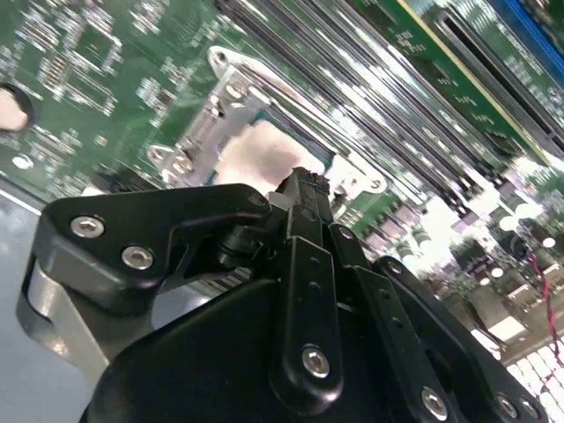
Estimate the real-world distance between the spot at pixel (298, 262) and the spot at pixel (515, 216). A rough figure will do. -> 14 cm
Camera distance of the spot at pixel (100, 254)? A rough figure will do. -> 7 cm
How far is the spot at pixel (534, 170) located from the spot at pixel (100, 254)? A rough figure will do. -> 19 cm
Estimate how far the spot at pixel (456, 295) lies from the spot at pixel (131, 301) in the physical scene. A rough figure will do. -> 20 cm
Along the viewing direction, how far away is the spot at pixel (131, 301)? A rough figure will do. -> 7 cm
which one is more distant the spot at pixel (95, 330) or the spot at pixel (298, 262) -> The spot at pixel (298, 262)
